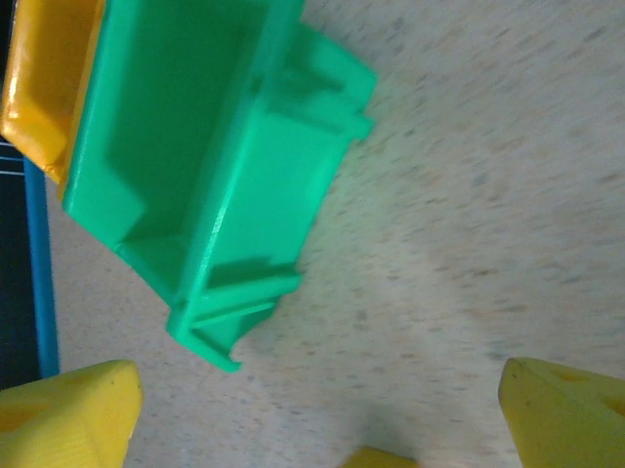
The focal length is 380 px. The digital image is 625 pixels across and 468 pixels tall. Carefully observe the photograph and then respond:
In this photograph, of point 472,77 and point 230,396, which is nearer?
point 472,77

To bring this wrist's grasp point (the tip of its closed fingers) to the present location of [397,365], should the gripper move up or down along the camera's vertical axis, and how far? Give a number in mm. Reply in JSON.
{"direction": "down", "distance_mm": 27}

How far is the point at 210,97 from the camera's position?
236 mm

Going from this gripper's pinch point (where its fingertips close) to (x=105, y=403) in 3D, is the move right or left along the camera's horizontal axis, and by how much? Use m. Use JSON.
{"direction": "left", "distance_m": 0.045}

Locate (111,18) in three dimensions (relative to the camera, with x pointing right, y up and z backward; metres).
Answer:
(-0.095, 0.104, -0.178)

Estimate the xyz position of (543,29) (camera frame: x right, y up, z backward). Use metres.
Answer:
(0.087, 0.079, -0.144)

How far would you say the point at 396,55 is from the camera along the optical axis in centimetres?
17.9

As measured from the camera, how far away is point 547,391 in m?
0.076

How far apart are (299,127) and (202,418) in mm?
224

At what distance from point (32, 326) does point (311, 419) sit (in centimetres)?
44.6

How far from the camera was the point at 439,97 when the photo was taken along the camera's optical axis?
0.550 ft

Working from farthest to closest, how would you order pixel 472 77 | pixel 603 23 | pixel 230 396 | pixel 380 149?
pixel 230 396 → pixel 380 149 → pixel 472 77 → pixel 603 23

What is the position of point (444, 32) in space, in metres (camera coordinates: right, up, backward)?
(0.057, 0.090, -0.165)

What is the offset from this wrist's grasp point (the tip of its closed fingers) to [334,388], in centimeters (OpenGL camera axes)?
(1.0, -4.7, -11.2)

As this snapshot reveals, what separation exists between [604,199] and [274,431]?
0.681 ft

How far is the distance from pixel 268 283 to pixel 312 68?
0.323 feet

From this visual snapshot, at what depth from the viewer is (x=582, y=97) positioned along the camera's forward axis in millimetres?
137

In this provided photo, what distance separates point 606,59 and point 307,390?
202 millimetres

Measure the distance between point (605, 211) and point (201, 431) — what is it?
276 mm

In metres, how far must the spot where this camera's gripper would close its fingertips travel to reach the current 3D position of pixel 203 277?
0.075

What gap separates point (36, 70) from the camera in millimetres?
264

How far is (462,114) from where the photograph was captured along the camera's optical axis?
162mm

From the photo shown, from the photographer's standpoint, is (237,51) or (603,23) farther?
(237,51)

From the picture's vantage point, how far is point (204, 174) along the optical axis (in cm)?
25.7

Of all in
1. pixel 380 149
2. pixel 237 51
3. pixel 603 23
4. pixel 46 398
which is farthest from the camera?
pixel 237 51

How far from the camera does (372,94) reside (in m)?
0.187

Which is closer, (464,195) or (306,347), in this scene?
(464,195)
